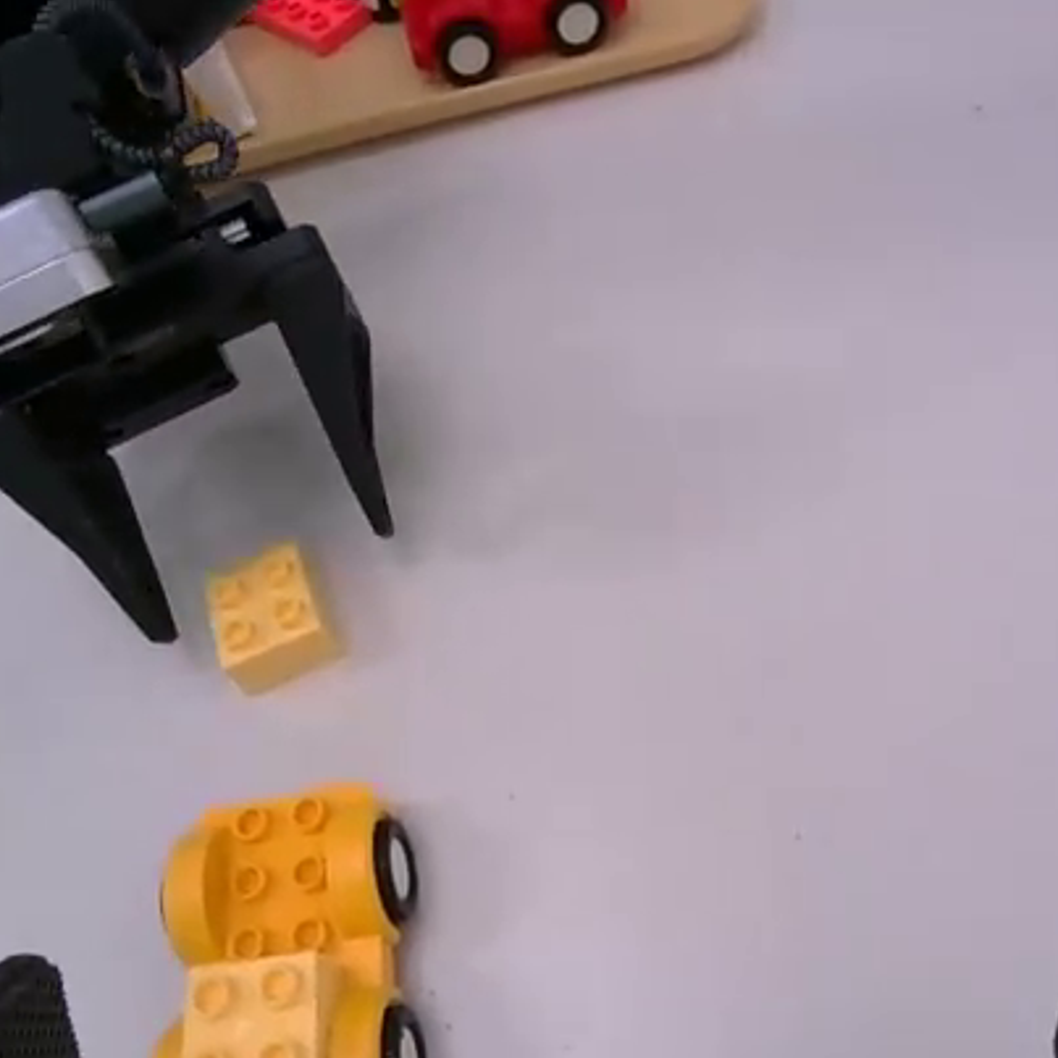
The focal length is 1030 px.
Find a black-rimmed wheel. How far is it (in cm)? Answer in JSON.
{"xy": [402, 1033], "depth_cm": 24.3}
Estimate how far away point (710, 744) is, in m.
0.286
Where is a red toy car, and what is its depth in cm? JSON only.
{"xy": [460, 30], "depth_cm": 42.5}
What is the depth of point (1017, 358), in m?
0.331
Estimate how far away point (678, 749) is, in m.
0.287
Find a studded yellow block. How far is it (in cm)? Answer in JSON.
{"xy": [274, 634], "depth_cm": 30.6}
